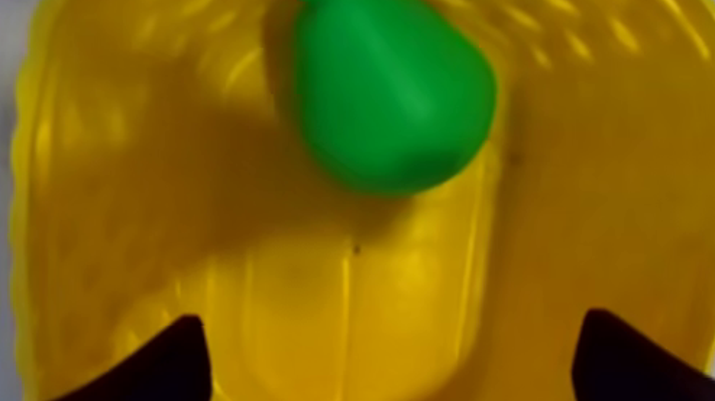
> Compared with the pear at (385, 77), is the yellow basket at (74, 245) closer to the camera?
Yes.
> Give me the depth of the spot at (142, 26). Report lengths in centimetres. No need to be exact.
13 centimetres or so.
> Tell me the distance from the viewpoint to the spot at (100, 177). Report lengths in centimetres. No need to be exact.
Around 14 centimetres.
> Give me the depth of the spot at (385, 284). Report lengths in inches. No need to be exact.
About 9 inches.
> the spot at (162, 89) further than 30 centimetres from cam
No.
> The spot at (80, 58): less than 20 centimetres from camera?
Yes.
